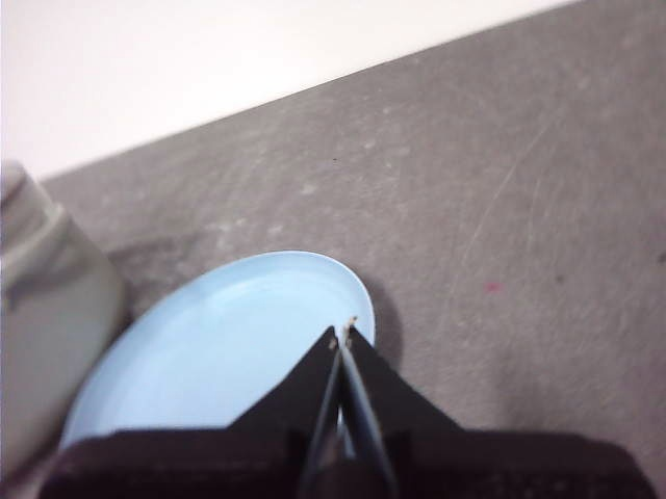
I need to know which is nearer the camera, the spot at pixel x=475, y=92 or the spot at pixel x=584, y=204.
The spot at pixel x=584, y=204
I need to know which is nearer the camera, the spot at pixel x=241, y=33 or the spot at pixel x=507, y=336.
The spot at pixel x=507, y=336
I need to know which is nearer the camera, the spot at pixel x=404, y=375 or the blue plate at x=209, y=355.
The spot at pixel x=404, y=375
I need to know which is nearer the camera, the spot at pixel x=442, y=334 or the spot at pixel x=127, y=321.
The spot at pixel x=442, y=334
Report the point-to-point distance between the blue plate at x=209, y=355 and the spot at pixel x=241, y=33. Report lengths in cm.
56.2 centimetres
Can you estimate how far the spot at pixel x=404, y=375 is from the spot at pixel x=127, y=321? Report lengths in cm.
23.8 centimetres
